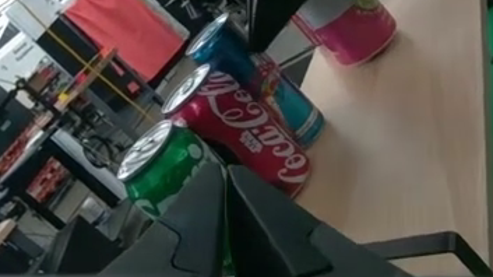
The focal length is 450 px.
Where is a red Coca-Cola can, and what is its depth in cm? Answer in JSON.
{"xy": [211, 105], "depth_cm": 33.8}
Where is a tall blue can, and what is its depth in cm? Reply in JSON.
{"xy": [217, 48], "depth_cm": 37.8}
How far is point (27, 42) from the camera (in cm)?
479.6
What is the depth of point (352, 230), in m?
0.292
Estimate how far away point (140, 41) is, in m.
5.414
